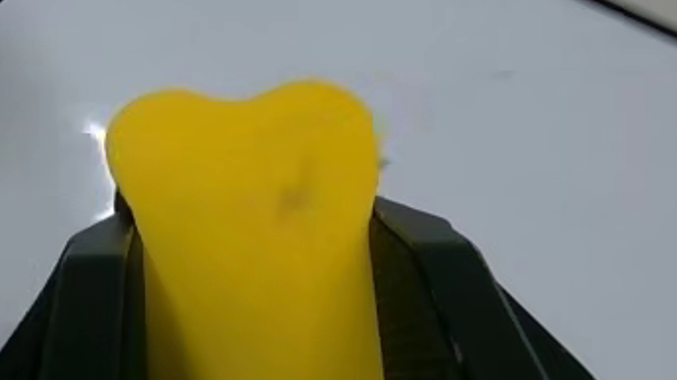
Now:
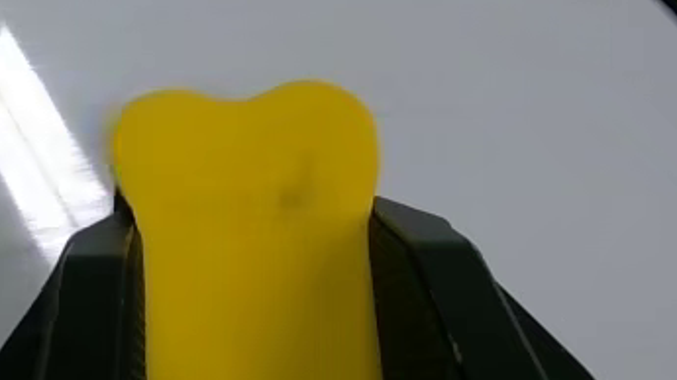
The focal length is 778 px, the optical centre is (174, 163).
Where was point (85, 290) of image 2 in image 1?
on the gripper
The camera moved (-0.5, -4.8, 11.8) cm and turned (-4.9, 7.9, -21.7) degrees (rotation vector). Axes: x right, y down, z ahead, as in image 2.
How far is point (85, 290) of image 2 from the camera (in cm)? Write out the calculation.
Match in image 1: it moves with the camera, so can't triangulate
Depth by eye ≈ 7.7 cm
